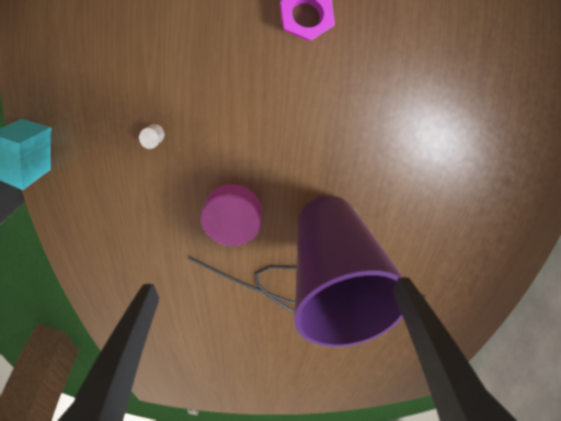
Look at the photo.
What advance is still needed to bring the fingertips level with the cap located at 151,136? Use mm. 110 mm
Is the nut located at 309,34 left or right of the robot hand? Right
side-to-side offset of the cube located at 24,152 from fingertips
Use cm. 20.5 cm to the left
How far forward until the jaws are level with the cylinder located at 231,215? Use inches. 4.1 in
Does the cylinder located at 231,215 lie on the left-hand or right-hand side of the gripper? Left
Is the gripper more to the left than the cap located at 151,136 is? No
